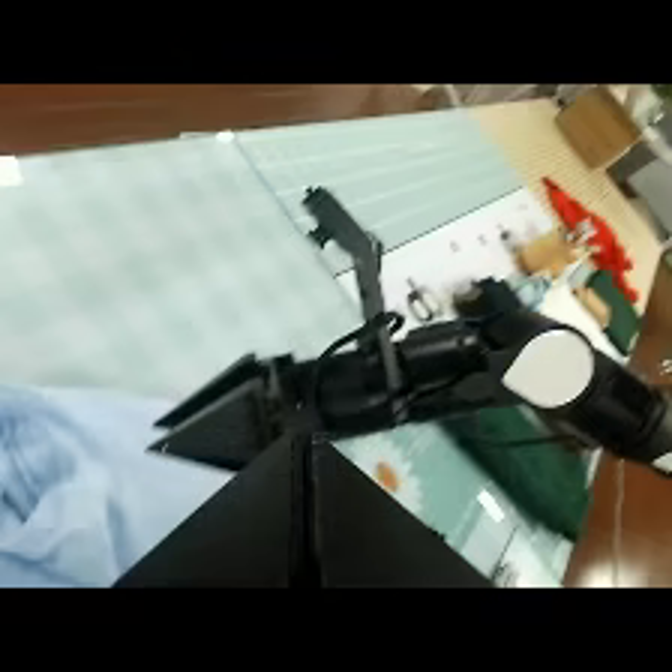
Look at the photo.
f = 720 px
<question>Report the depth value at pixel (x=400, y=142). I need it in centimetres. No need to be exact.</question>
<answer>145</answer>
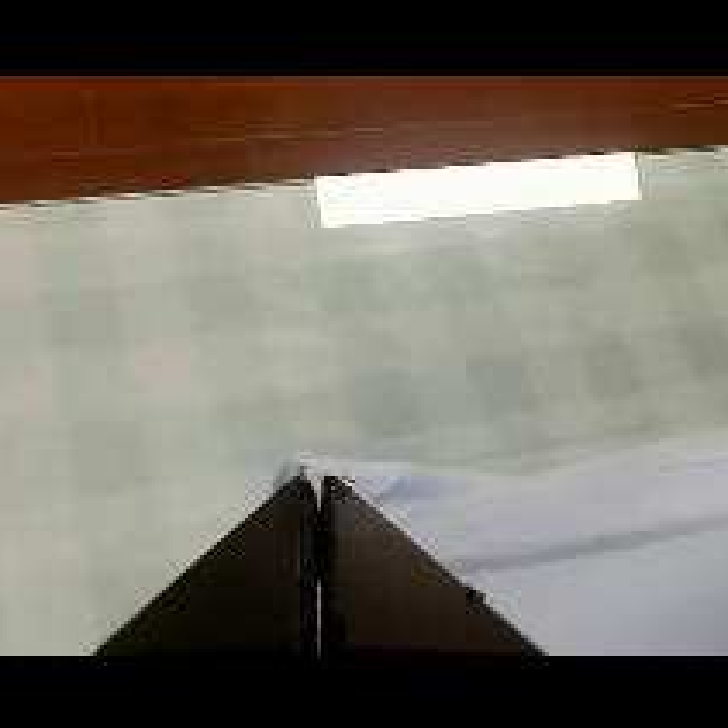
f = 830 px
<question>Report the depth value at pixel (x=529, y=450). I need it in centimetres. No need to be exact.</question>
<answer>49</answer>
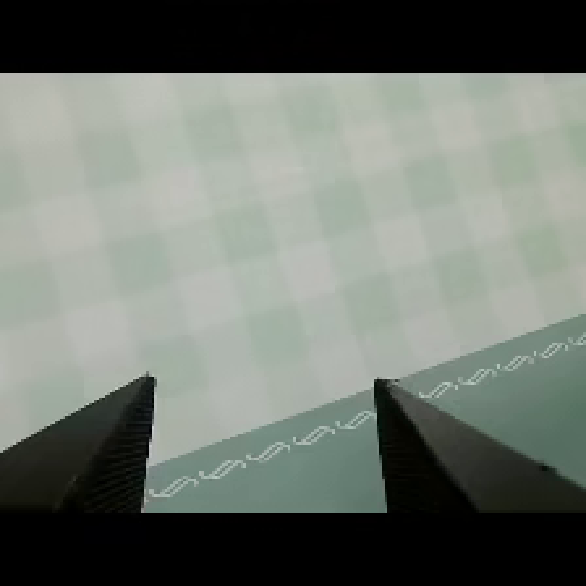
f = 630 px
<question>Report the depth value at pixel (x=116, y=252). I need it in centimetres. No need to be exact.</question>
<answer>44</answer>
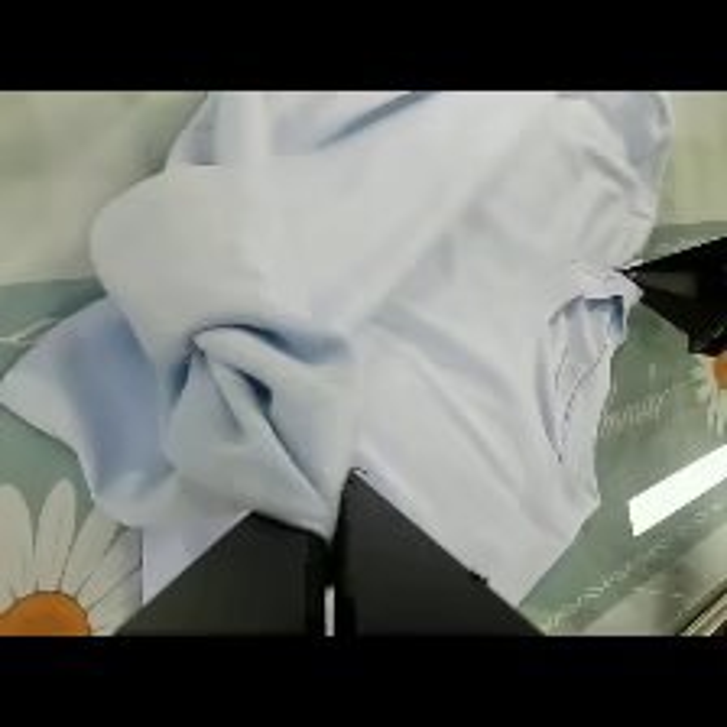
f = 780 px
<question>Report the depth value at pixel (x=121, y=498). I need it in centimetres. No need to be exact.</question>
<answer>30</answer>
